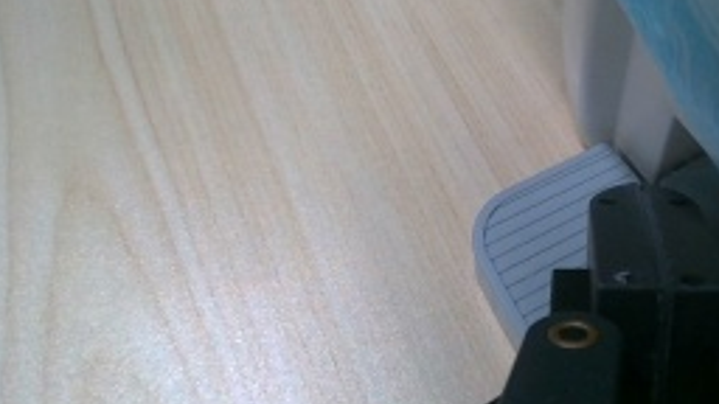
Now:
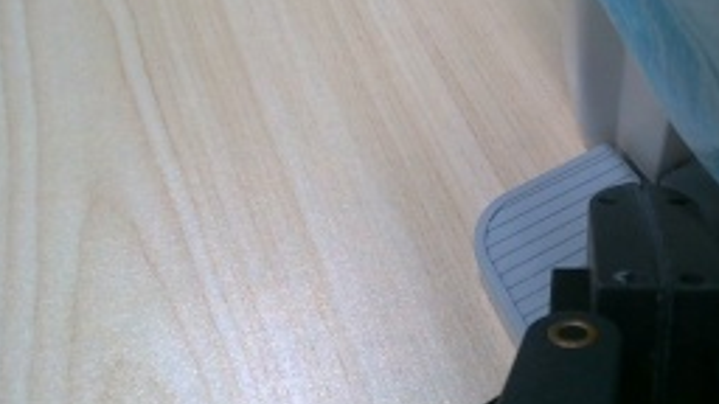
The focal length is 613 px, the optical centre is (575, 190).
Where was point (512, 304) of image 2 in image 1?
[512, 303]
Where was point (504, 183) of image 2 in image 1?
[501, 181]
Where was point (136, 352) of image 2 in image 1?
[117, 347]
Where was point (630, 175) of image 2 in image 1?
[629, 175]
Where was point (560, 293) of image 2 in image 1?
on the gripper
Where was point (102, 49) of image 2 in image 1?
[78, 28]
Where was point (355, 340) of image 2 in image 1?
[348, 337]
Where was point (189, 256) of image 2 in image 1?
[173, 248]
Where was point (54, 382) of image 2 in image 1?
[28, 378]
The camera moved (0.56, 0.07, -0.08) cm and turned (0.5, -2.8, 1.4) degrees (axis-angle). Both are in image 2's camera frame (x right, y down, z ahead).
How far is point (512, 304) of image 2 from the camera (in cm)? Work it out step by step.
In image 1: (512, 303)
Lens distortion: small
Corrected for the turn = (512, 303) rotated by (-0.5, 2.8, -1.4) degrees = (545, 309)
Shift in x = 545 − 512 = 33 px
Pixels from centre = 545 − 575 = -30 px
Depth = (focal length × move right − pixels from centre × move ahead) ÷ shift = (613 × 0.56 − (-30) × (-0.08)) ÷ 33 = (343.28 − 2.4) ÷ 33 = 340.88 ÷ 33 = 10.3 cm
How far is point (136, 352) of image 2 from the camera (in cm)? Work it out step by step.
In image 1: (117, 347)
Lens distortion: small
Corrected for the turn = (117, 347) rotated by (-0.5, 2.8, -1.4) degrees = (165, 358)
Shift in x = 165 − 136 = 29 px
Pixels from centre = 165 − 575 = -410 px
Depth = (focal length × move right − pixels from centre × move ahead) ÷ shift = (613 × 0.56 − (-410) × (-0.08)) ÷ 29 = (343.28 − 32.8) ÷ 29 = 310.48 ÷ 29 = 10.7 cm
